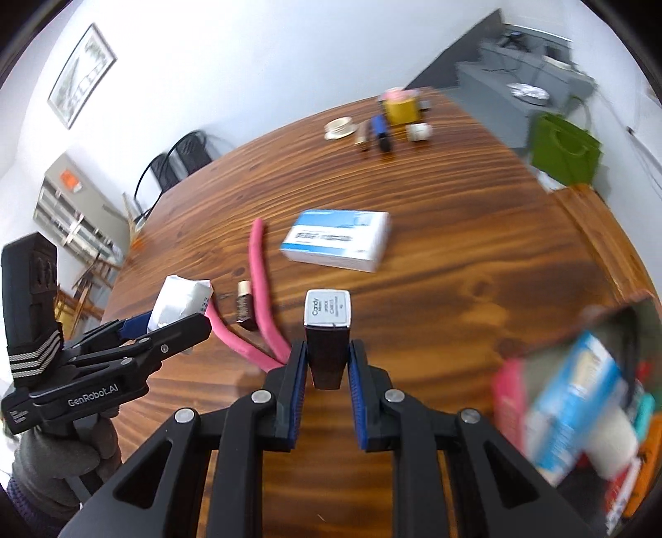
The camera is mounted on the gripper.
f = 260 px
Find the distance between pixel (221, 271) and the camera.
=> roughly 35.8 centimeters
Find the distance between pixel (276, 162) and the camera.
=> roughly 48.9 centimeters
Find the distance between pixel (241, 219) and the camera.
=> roughly 41.5 centimeters
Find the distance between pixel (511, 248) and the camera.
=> roughly 21.0 centimeters
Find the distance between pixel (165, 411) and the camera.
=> roughly 26.0 centimeters
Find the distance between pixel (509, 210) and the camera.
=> roughly 23.2 centimeters
